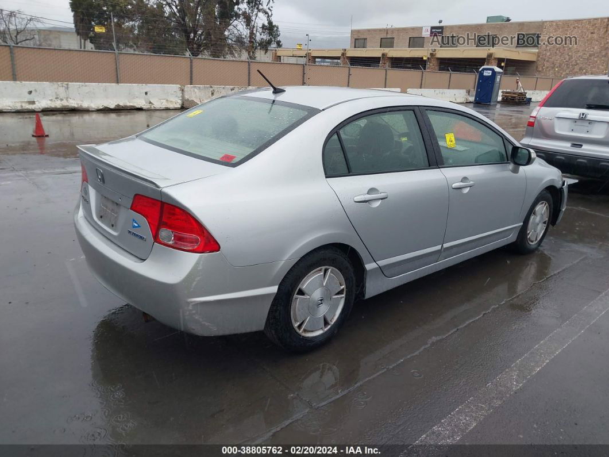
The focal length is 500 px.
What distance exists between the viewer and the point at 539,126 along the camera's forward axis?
25.3 ft

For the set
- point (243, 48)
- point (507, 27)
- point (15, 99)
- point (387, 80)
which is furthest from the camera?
point (507, 27)

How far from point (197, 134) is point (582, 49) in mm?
53090

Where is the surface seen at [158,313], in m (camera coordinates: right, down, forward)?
(-0.80, 0.46, 2.73)

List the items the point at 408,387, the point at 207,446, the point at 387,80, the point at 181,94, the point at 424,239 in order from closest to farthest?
1. the point at 207,446
2. the point at 408,387
3. the point at 424,239
4. the point at 181,94
5. the point at 387,80

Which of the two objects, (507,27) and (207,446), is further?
(507,27)

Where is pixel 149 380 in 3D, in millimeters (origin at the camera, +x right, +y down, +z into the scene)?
(-898, 883, 2889)

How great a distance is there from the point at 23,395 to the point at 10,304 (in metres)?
1.17

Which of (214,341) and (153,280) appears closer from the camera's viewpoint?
(153,280)

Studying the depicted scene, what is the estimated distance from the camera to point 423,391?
2.93 m

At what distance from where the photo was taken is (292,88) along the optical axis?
3879 millimetres

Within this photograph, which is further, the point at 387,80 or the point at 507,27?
the point at 507,27

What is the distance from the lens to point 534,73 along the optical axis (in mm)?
50063

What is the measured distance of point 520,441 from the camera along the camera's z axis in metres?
2.59

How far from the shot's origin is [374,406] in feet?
9.12

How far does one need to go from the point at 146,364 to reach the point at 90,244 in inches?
32.5

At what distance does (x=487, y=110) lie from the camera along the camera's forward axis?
25.1 meters

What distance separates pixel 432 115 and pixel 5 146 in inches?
336

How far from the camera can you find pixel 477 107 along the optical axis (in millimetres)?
26531

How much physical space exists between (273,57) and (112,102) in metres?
43.7

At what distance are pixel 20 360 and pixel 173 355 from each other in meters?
0.89

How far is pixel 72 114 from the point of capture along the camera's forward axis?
14.7 m

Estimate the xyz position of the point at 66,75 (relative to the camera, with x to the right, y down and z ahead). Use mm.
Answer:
(-7919, -5101, 16563)
